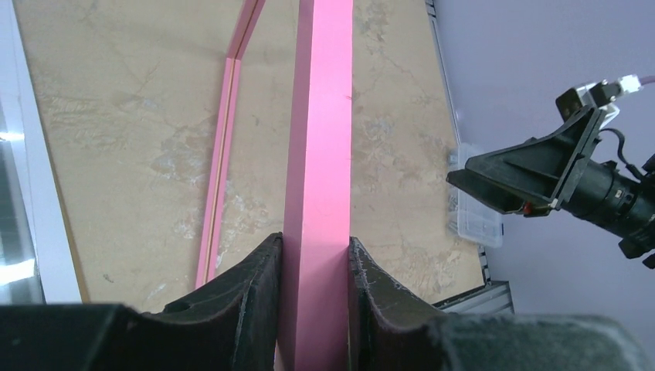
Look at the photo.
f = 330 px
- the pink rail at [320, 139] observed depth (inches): 5.1
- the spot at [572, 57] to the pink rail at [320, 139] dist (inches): 28.3
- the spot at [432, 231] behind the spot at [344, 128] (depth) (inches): 20.5
